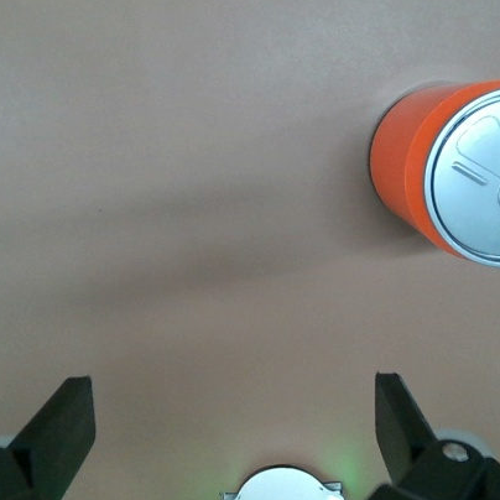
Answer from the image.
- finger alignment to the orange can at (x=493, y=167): Right by 8.4 in and up by 2.5 in
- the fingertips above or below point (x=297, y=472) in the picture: Above
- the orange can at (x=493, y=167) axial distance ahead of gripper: 10.4 in
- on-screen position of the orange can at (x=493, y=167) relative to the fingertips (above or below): Above
